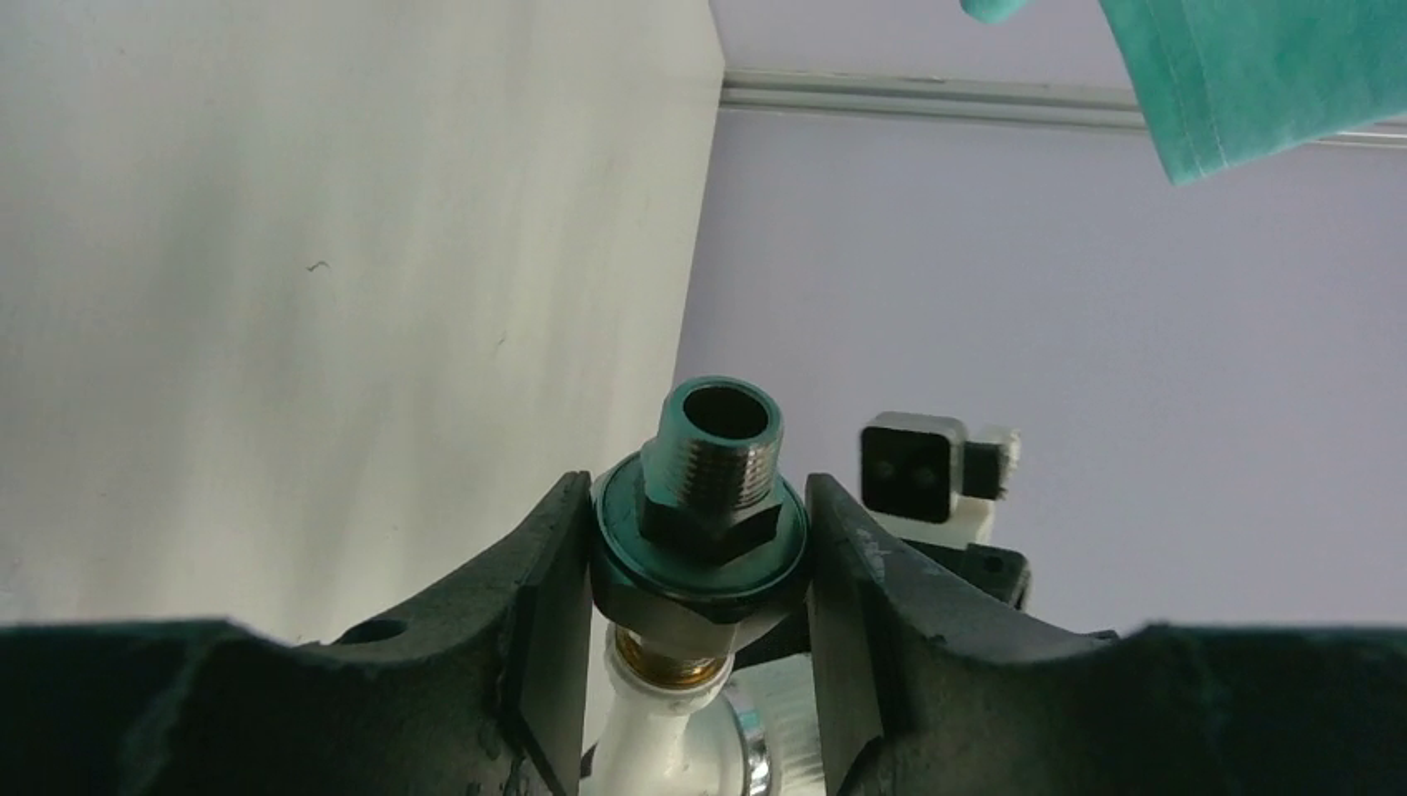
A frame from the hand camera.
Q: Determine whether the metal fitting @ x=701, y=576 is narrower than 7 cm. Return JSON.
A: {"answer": true}
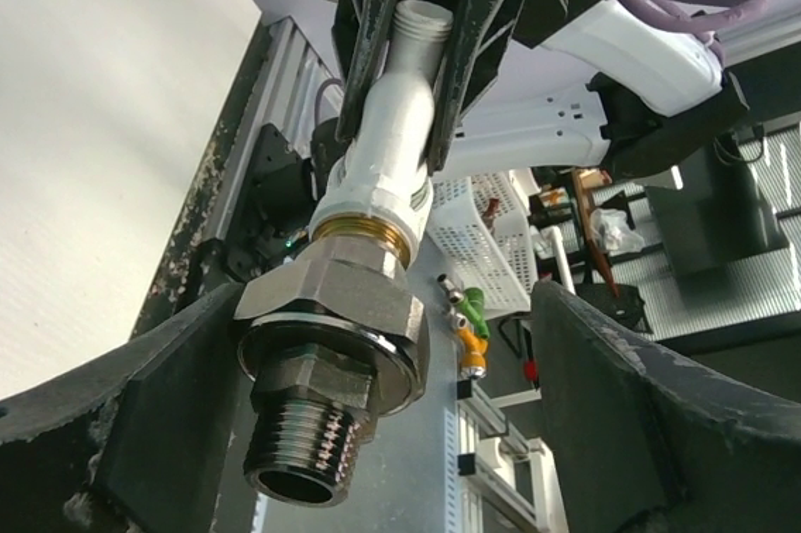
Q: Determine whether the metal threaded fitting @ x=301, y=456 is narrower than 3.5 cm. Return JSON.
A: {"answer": true}
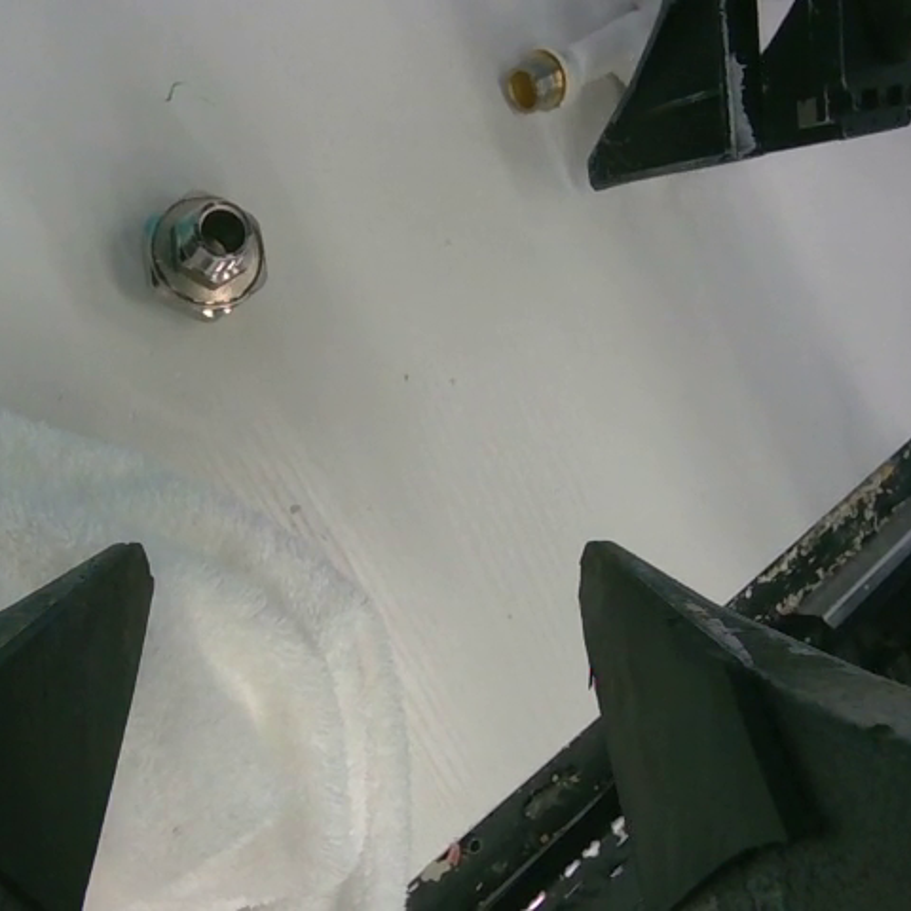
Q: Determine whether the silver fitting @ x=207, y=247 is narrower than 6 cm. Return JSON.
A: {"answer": true}
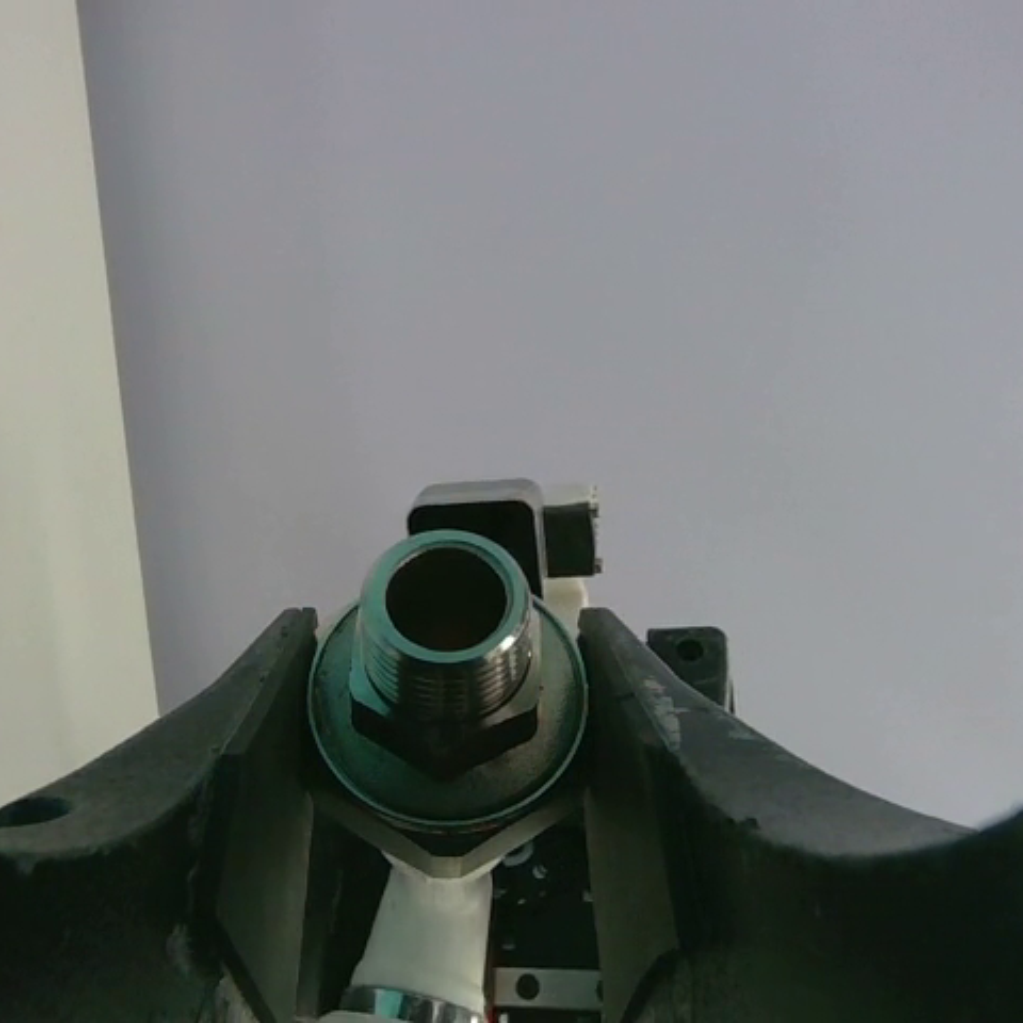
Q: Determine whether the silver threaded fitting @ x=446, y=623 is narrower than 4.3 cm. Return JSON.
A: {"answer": true}
